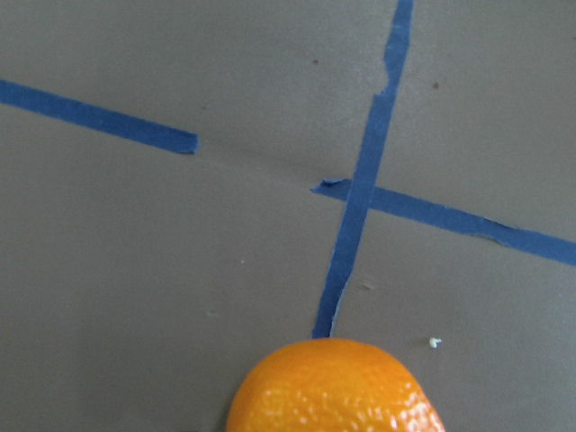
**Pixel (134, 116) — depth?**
It's 17.8 centimetres away.

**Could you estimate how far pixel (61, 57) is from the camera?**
Roughly 18.0 centimetres.

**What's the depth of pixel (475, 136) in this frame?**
That's 18.7 centimetres.

